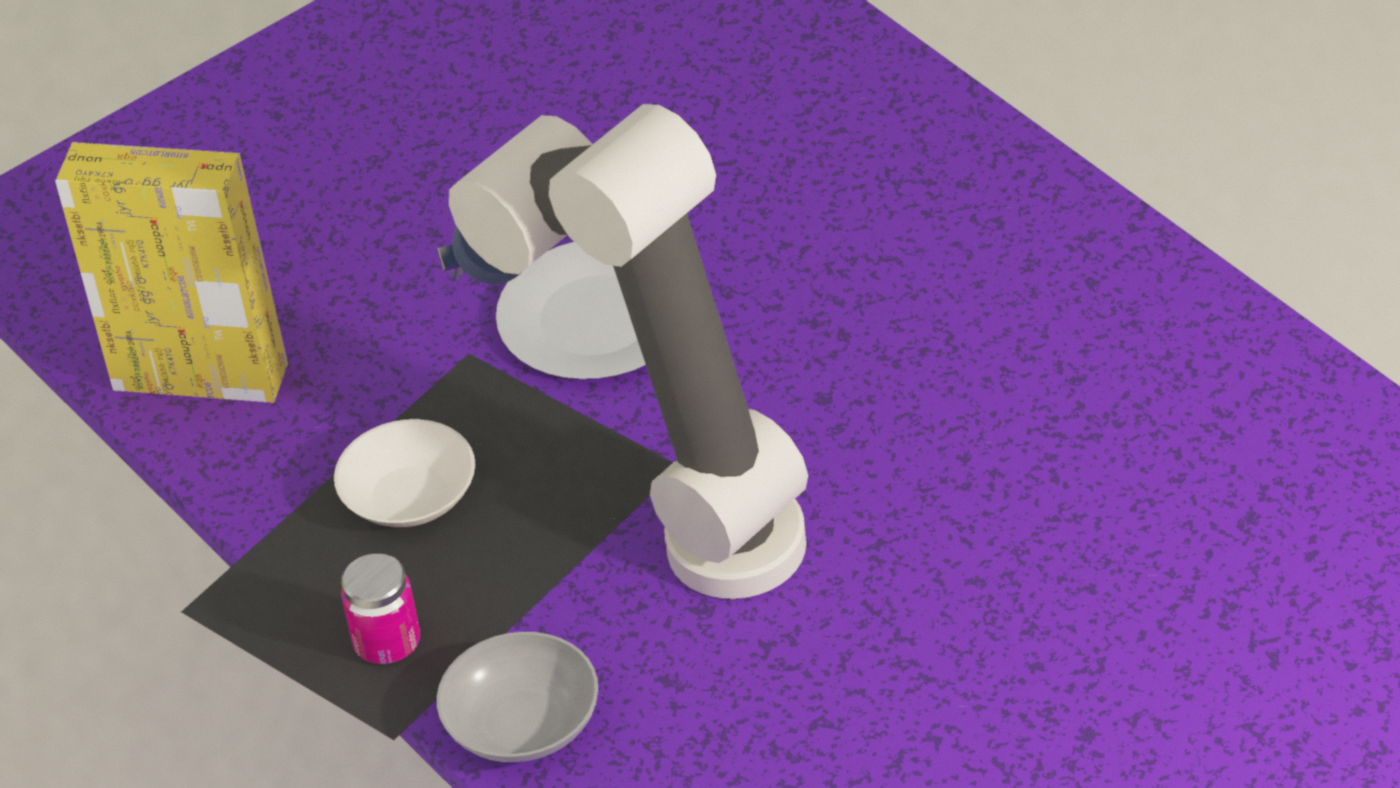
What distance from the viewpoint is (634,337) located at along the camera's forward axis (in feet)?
13.522

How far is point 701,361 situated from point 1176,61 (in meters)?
2.101

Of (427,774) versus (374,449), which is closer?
(374,449)

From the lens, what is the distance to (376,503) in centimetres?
399.0

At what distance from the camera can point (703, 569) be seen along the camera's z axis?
3849 mm

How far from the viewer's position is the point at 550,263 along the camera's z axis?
13.768 ft

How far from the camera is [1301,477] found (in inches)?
153.95

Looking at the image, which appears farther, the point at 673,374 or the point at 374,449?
the point at 374,449

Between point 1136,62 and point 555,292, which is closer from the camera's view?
point 555,292

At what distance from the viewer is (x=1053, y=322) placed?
4088mm

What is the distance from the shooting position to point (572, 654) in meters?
3.791

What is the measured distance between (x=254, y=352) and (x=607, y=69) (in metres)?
0.592

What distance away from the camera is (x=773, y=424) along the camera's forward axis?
12.567ft

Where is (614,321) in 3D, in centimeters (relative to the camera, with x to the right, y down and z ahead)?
(-8.7, -7.4, 414.0)

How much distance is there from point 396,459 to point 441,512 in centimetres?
11.3

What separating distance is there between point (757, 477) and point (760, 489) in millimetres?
12

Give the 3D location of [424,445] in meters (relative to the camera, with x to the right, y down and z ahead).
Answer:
(-0.274, 0.051, 4.021)
